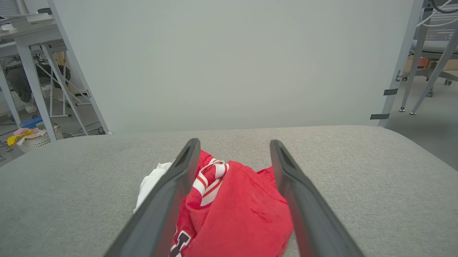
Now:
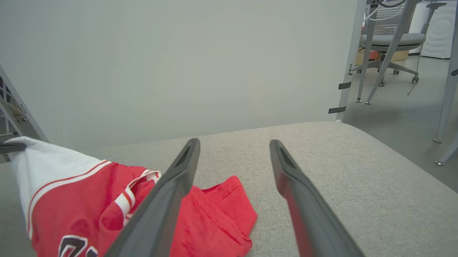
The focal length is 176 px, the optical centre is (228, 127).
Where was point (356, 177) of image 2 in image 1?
[401, 179]
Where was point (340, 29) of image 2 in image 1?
[391, 34]
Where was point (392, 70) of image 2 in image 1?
[443, 79]
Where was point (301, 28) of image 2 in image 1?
[350, 31]
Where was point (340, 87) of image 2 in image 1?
[385, 94]
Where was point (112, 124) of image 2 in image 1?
[160, 112]
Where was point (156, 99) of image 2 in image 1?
[201, 93]
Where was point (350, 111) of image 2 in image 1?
[393, 120]
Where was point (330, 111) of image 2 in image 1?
[372, 117]
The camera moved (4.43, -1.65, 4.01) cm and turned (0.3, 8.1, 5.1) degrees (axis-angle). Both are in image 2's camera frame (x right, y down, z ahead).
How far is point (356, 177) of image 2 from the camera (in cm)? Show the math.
Same point in image 1: (401, 179)
Lens distortion: too large to triangulate
Estimated depth ≈ 26.7 cm
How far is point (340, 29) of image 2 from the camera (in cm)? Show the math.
Same point in image 1: (391, 34)
Lens distortion: too large to triangulate
Estimated depth ≈ 53.0 cm
